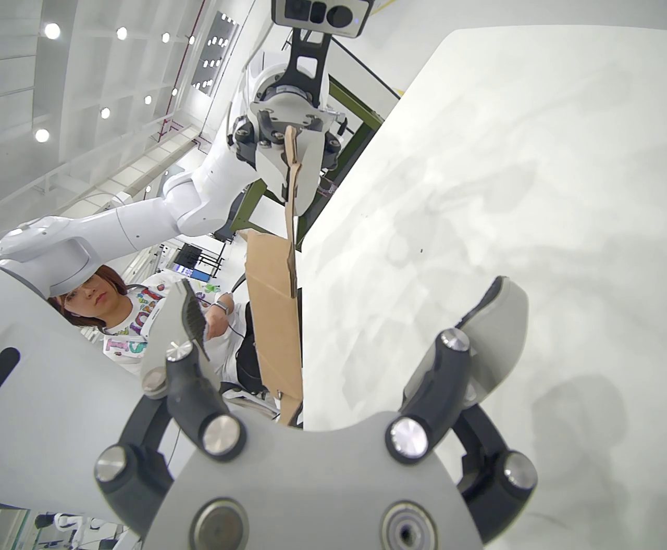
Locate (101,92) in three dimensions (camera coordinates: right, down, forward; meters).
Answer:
(-3.838, -2.811, 3.784)

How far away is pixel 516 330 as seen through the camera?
7.2 centimetres

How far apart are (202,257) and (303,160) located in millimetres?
4366

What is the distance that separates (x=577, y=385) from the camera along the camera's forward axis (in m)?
0.14

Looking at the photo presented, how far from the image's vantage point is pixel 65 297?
0.64 meters

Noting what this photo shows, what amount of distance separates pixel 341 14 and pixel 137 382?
568mm

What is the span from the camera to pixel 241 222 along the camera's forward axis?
100.3 cm

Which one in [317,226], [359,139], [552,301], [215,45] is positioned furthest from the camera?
[215,45]

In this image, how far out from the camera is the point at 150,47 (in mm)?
4208

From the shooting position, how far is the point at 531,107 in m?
0.24

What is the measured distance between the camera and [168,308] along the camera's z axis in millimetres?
98

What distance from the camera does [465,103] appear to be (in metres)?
0.34

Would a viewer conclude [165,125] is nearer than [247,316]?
No

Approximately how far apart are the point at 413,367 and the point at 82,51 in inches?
224.26

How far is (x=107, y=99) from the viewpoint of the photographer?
3.95m

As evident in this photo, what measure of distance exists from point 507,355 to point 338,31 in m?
0.22

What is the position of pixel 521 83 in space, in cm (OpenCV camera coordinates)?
(22.0, -20.2, 26.3)

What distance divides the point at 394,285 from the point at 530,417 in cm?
19.7

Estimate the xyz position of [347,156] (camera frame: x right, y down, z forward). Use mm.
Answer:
(82, -470, 1114)

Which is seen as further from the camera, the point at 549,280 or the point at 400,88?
the point at 400,88

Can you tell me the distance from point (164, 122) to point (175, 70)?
112.5 cm

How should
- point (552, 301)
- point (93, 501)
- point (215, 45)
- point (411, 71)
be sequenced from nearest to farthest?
point (552, 301)
point (93, 501)
point (411, 71)
point (215, 45)

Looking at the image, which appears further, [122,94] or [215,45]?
[215,45]
